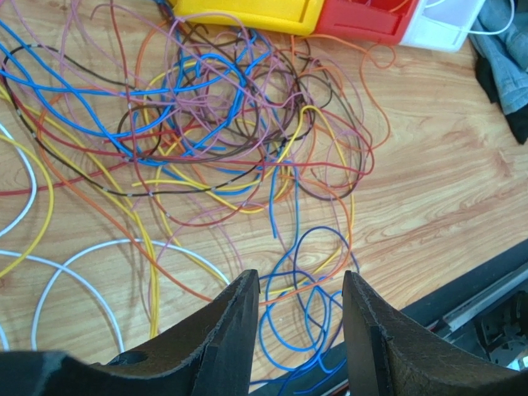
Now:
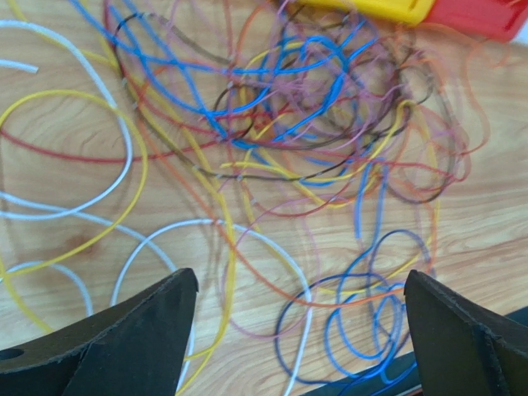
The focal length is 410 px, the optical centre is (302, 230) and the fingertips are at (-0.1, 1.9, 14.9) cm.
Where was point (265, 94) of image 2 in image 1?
[167, 112]
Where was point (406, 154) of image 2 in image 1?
[316, 156]
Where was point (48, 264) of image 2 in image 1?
out of view
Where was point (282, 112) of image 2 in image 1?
[188, 128]
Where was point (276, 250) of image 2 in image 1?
[199, 261]
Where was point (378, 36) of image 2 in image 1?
[272, 49]
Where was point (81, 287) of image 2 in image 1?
out of view
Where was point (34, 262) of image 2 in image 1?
out of view
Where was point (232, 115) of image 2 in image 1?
[136, 135]
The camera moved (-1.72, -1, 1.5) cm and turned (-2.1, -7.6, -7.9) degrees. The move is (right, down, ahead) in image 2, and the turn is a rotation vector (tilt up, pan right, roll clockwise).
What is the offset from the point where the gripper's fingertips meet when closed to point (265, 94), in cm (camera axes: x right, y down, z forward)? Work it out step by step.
Same point in image 1: (167, 112)
Lens distortion: small
Without the rotation = (167, 112) rotated by (2.1, 7.6, 7.9) degrees = (242, 86)
Disparity in x = 242 - 265 = -23 px
Pixels from centre = 242 - 302 = -60 px
Depth = (focal length * move right - pixels from centre * move ahead) / disparity = (410 * (-1.72) - (-60) * 1.5) / (-23) = (-705.2 - (-90)) / (-23) = -615.2 / (-23) = 26.7 cm
Right of the camera = (x - centre x) * depth / focal length = (265 - 302) * 26.7 / 410 = -2.4 cm
Down from the camera = (y - centre y) * depth / focal length = (94 - 230) * 26.7 / 410 = -8.9 cm
From the fingertips = (right, down, depth) - fingertips = (-2.4, -8.9, 26.7) - (-0.1, 1.9, 14.9) = (-2.3, -10.8, 11.8) cm
If I closed now, would that point be between the fingertips? no
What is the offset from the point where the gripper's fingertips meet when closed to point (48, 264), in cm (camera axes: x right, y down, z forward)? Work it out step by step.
Same point in image 1: out of view, so can't triangulate
Depth ~ 18.3 cm
Right of the camera ~ -11.5 cm
Down from the camera ~ 1.5 cm
From the fingertips = (right, down, depth) - fingertips = (-11.5, 1.5, 18.3) - (-0.1, 1.9, 14.9) = (-11.4, -0.4, 3.4) cm
If I closed now, would that point be between the fingertips? no
